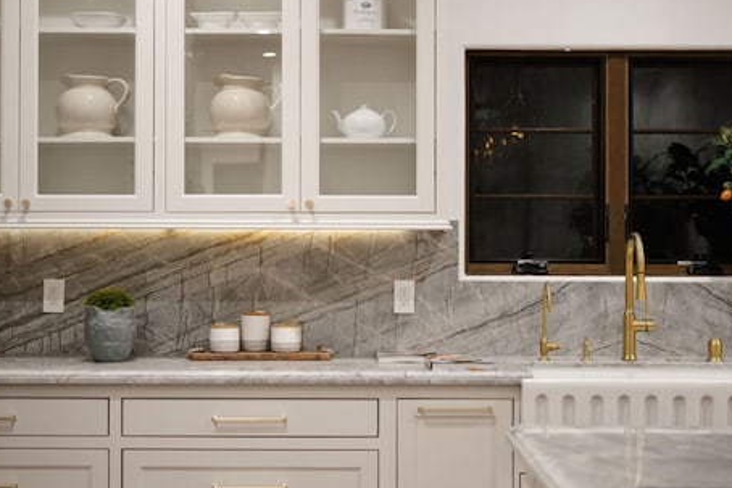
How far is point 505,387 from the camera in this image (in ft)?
9.66

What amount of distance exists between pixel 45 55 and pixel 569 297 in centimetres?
199

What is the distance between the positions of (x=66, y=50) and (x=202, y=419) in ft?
4.24

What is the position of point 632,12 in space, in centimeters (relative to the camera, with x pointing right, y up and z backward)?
(96, 83, -354)

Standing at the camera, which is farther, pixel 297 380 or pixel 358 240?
pixel 358 240

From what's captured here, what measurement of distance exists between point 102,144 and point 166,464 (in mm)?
1058

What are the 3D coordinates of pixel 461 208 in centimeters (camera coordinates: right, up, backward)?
(34, 13, -352)

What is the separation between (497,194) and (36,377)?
1736 mm

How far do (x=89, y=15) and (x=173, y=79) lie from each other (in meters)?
0.35

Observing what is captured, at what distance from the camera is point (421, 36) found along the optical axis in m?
3.20

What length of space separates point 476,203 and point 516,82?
467 millimetres

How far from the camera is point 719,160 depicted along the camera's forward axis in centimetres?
340

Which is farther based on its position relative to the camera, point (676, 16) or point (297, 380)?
point (676, 16)

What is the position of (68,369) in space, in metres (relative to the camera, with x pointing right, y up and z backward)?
(-0.91, -0.39, -2.93)

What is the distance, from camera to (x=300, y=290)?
347 cm

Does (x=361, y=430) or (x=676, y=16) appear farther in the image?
(x=676, y=16)

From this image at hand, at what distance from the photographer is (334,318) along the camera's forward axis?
11.4ft

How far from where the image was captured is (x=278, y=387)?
9.54 feet

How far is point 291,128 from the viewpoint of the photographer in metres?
3.17

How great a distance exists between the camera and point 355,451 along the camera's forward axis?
2913 millimetres

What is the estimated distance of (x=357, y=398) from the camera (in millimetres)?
2913
